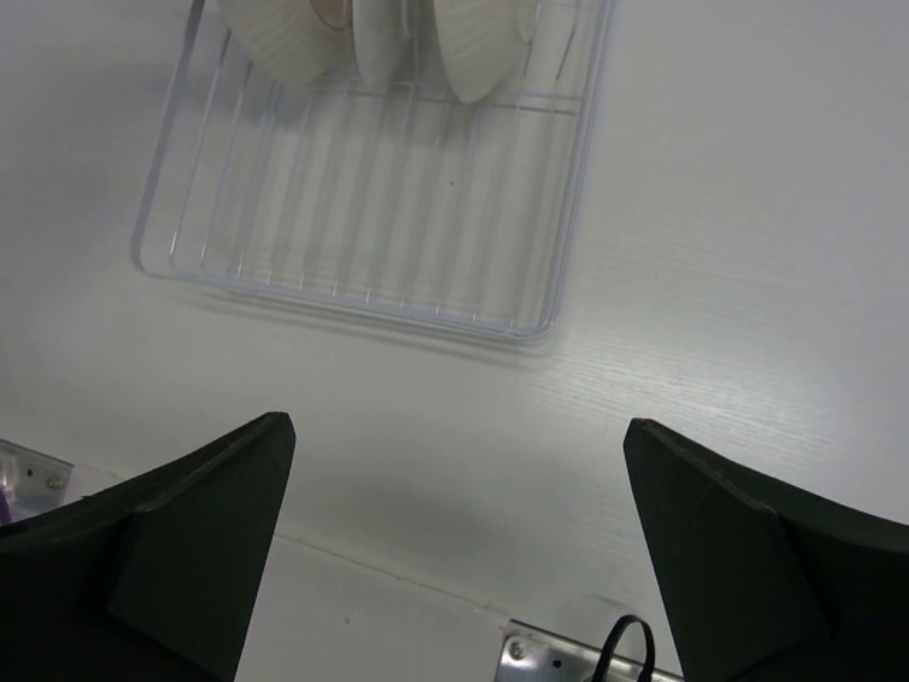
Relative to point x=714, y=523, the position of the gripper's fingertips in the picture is higher.
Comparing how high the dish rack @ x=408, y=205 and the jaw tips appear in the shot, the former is higher.
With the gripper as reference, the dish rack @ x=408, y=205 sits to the left.
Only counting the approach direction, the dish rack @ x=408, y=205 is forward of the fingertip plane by 32.5 cm.
